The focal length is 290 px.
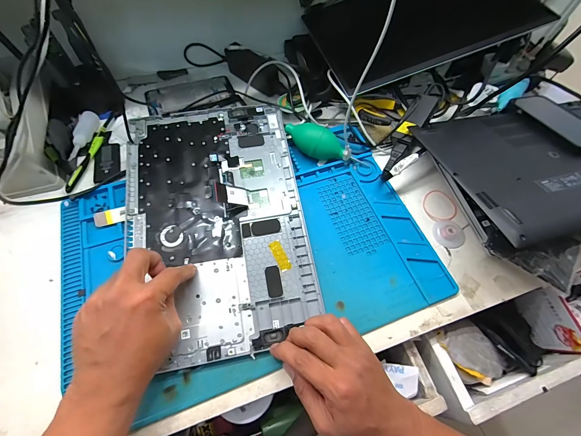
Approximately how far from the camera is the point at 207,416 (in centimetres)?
30.9

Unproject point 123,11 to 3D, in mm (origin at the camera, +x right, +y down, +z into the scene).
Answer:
(-284, -352, 485)

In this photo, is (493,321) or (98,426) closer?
(98,426)

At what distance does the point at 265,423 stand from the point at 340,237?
0.262 meters

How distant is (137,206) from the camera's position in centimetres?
39.8

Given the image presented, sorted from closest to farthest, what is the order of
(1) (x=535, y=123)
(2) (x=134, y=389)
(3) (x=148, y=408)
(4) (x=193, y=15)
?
(2) (x=134, y=389), (3) (x=148, y=408), (1) (x=535, y=123), (4) (x=193, y=15)

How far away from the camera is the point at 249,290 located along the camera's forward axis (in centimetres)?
36.3

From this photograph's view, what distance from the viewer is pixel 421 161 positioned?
1.594 feet

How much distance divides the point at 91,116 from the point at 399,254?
0.542 m

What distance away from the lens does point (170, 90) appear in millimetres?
539

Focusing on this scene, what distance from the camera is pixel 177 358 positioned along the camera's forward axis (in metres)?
0.329

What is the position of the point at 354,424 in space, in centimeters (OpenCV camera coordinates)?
(6.0, 19.1, 26.4)

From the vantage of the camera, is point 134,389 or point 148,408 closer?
point 134,389

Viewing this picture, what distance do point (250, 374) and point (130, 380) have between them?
0.417 feet

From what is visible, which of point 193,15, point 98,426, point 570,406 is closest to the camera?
point 98,426

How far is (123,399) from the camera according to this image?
24.8 cm

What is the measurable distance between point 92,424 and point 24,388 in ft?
0.510

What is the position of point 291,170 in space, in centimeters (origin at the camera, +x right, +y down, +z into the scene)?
(0.1, -7.1, 43.0)

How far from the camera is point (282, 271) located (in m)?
0.374

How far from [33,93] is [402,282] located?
0.608 m

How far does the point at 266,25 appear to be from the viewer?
0.569m

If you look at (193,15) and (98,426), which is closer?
(98,426)

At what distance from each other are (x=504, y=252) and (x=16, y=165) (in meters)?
0.653
